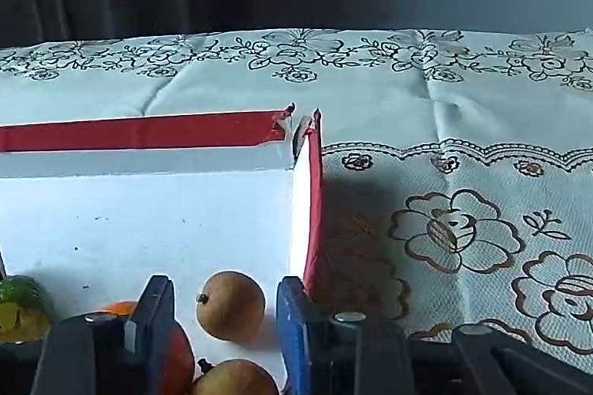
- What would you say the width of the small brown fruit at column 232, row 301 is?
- 0.025 meters
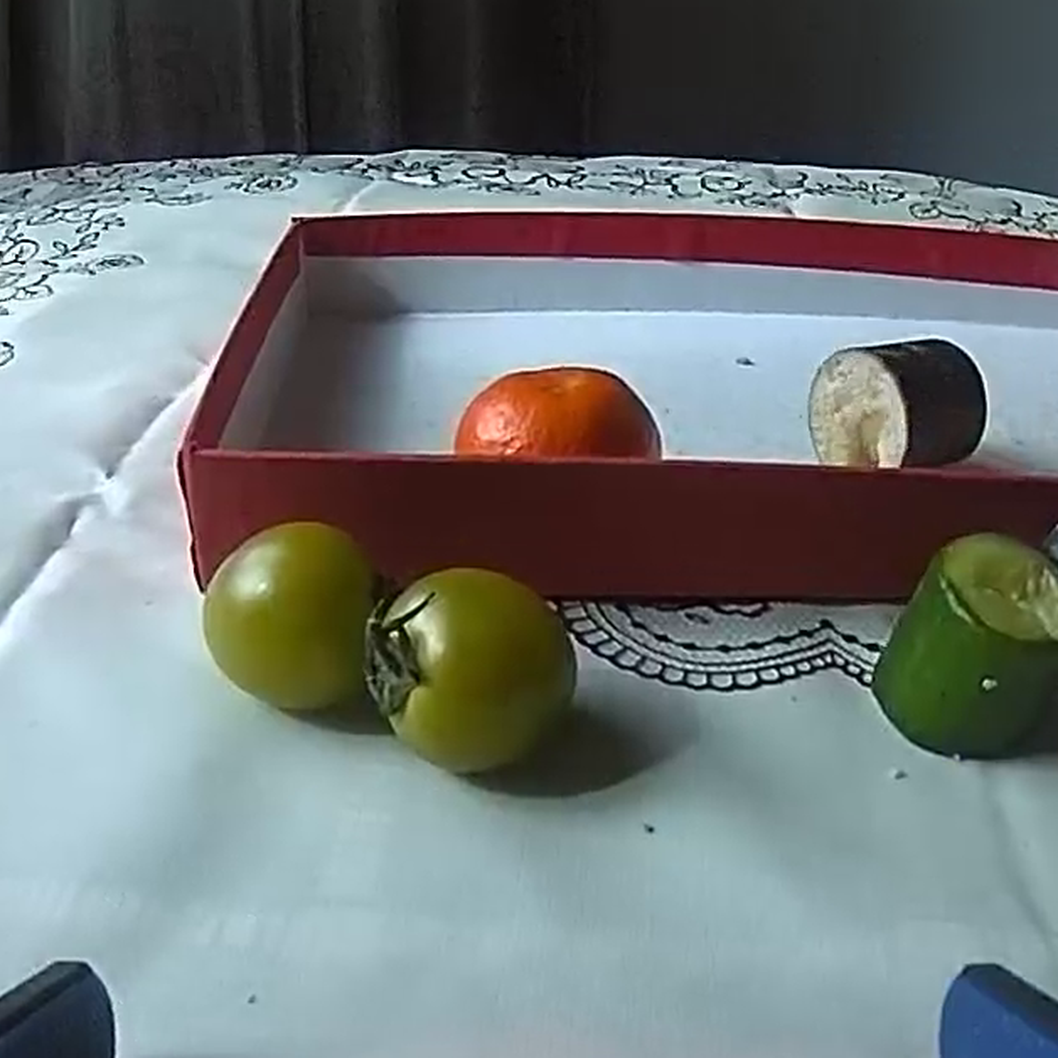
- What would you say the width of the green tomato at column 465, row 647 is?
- 0.033 meters
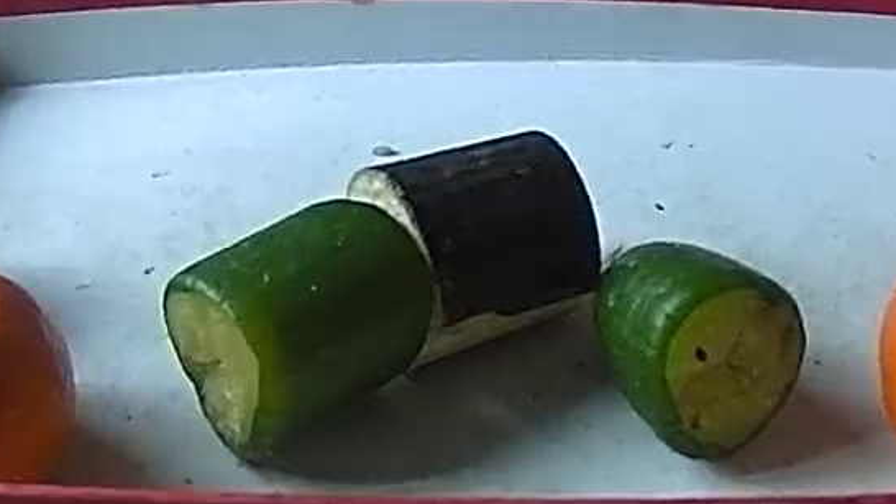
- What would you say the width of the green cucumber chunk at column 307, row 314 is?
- 0.042 meters
